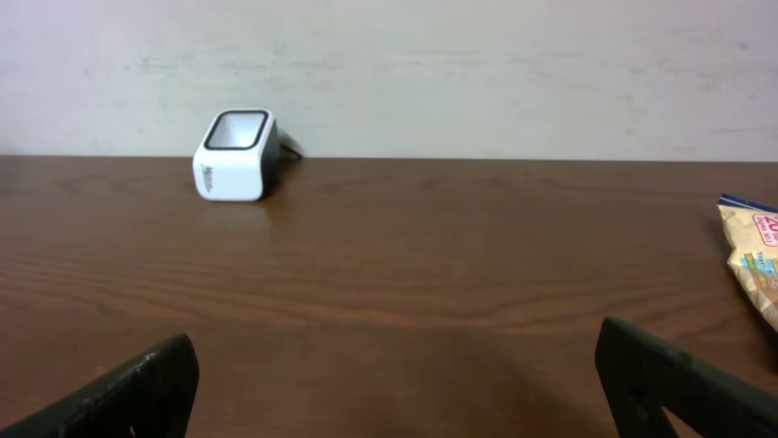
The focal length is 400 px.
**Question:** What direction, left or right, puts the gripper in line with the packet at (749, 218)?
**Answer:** right

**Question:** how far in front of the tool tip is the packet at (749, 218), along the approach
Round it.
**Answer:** 0.27 meters

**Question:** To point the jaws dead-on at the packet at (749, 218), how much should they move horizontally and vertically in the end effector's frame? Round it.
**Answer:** 0.35 meters to the right and 0.09 meters down

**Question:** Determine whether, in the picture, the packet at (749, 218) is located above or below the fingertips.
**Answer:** above

